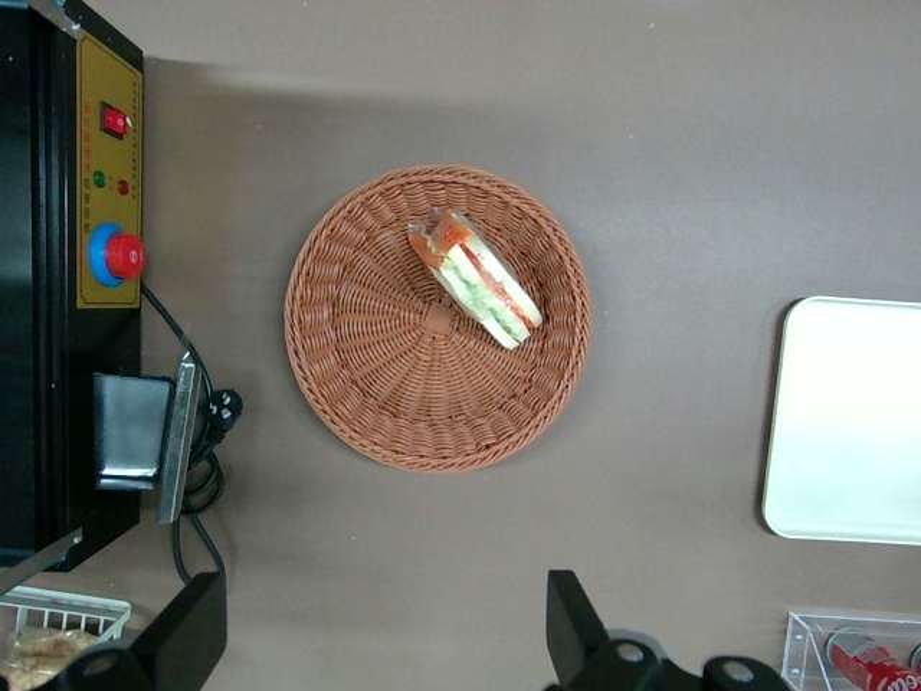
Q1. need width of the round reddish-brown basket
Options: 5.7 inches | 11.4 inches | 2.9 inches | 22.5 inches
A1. 11.4 inches

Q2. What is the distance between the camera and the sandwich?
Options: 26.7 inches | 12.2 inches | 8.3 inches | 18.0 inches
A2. 18.0 inches

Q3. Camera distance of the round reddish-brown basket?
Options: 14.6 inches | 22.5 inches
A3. 22.5 inches

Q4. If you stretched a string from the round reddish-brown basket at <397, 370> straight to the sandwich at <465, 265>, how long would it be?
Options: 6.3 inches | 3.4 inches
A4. 6.3 inches

